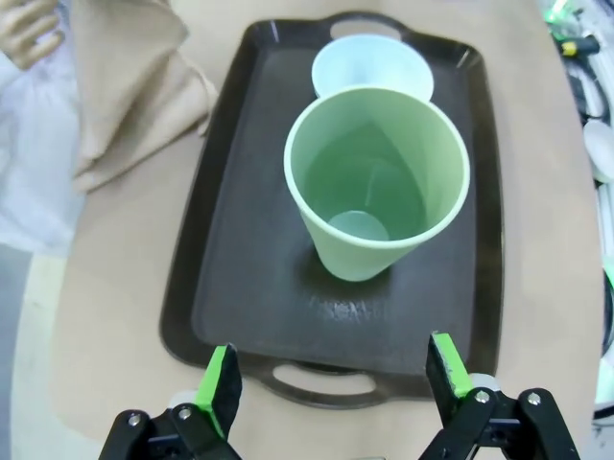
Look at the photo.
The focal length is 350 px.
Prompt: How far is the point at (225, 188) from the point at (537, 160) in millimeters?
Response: 344 mm

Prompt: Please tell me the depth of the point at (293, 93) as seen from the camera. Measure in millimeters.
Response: 363 mm

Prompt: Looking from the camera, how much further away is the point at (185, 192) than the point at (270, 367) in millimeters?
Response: 62 mm

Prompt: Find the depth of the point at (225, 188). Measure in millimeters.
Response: 334 mm

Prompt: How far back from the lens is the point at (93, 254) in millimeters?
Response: 324 mm

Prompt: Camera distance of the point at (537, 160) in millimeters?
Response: 331 mm

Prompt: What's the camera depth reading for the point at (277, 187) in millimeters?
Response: 331 mm

